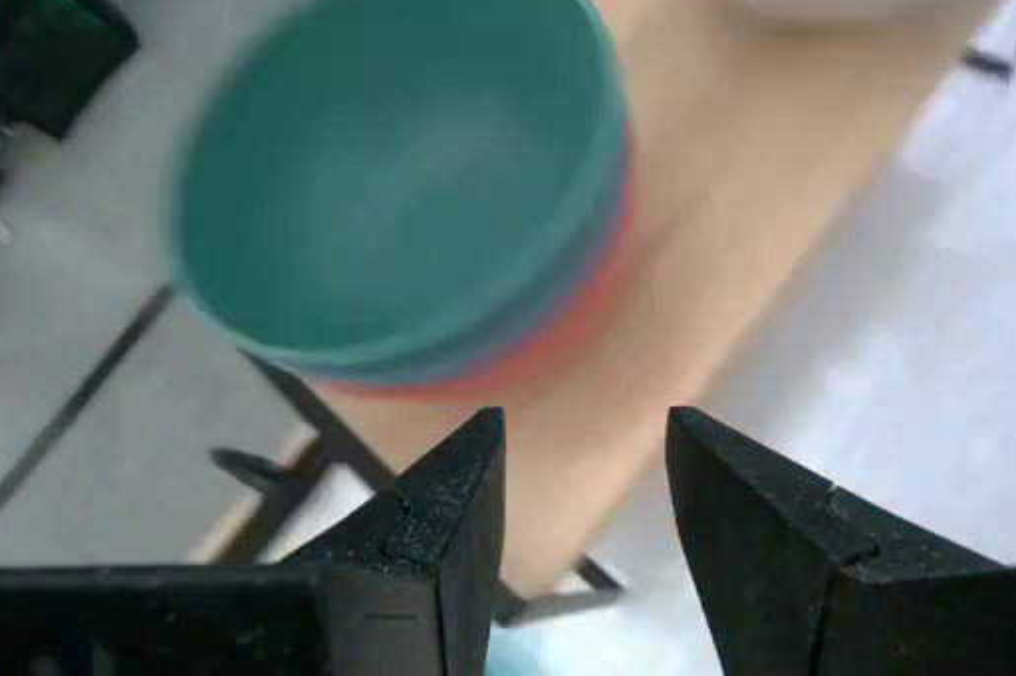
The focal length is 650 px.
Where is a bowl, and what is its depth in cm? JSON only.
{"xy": [405, 159], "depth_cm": 24.8}
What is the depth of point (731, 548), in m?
0.081
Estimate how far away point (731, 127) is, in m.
0.290
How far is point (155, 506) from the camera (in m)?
1.436
